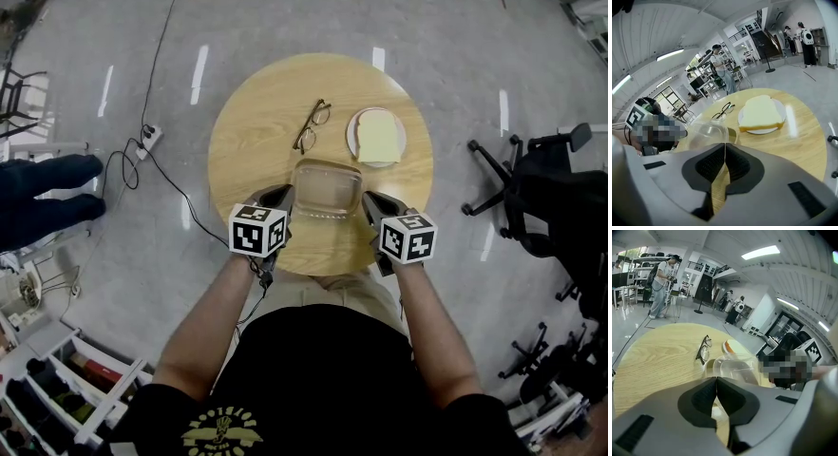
Would you say the spot at (666, 305) is behind the spot at (736, 322), depth-wise, from the camera's view? (yes/no) Answer: No
Would you say the spot at (679, 330) is behind the spot at (710, 311), depth-wise, from the camera's view? (yes/no) Answer: No
Would you say the spot at (660, 338) is behind the spot at (710, 315), depth-wise, from the camera's view? (yes/no) Answer: No
How distant is the spot at (710, 311) from the spot at (736, 322)? Answer: 5.1 feet
how far is the spot at (660, 338) from the spot at (710, 315) in real life Answer: 10.8 feet
The spot at (770, 330): less than 30 feet from camera? (yes/no) Answer: Yes
